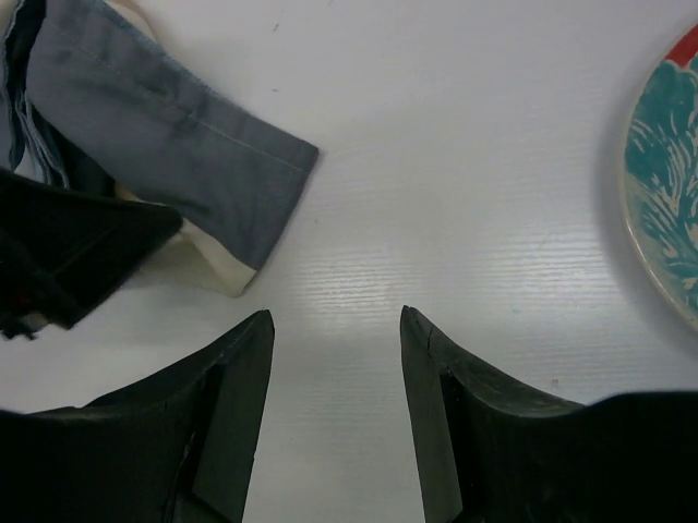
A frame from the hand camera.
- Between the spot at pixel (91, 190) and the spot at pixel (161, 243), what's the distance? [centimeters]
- ~10.8 centimetres
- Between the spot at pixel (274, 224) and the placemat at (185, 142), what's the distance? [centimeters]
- ~8.6 centimetres
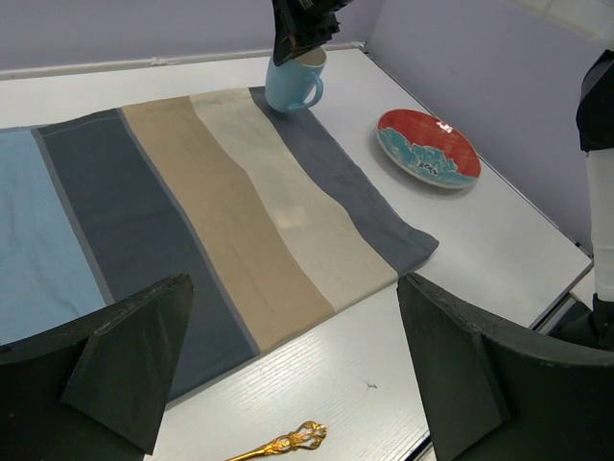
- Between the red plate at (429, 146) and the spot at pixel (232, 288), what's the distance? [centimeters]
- ~50.4 centimetres
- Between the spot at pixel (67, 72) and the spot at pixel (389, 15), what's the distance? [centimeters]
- ~71.1 centimetres
